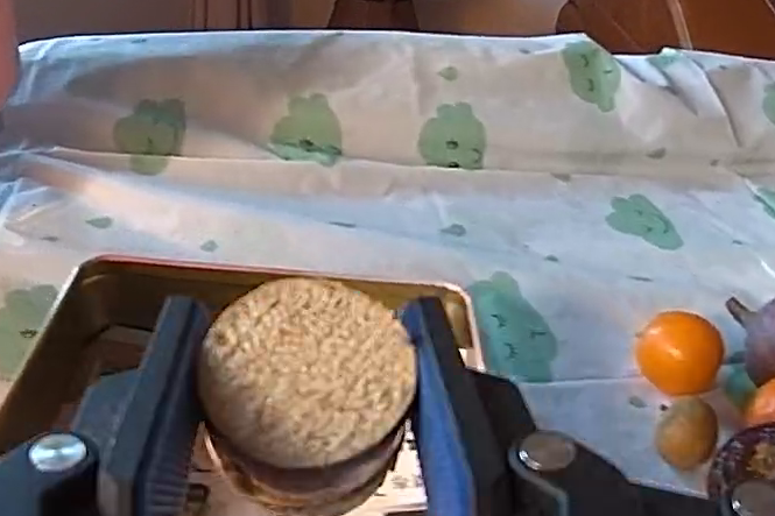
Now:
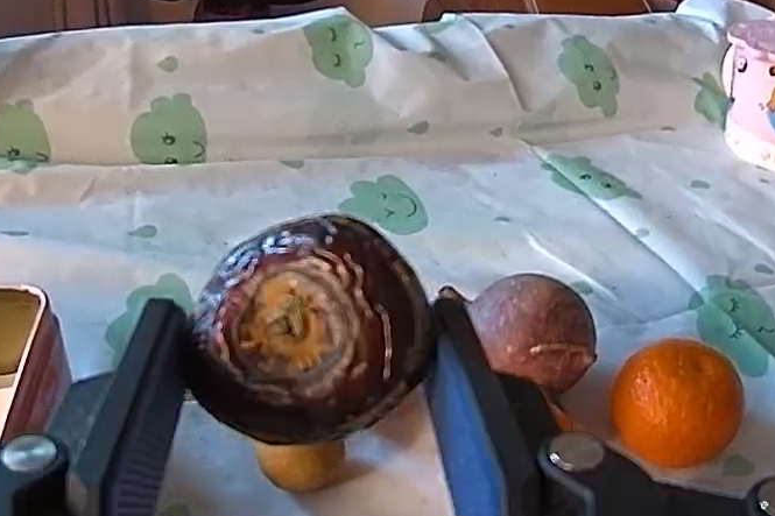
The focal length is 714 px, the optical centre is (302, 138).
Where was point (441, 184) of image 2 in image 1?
[680, 206]
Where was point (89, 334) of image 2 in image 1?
hidden
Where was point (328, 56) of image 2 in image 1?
[582, 80]
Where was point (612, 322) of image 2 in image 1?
out of view
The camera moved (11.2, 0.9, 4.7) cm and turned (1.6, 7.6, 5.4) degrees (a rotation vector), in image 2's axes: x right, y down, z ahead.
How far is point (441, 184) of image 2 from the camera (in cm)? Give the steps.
In image 1: (680, 206)
Lens distortion: too large to triangulate
Estimated depth ~ 39.2 cm
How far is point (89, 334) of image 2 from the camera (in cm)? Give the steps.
In image 1: hidden, so can't triangulate
Estimated depth ~ 26.4 cm
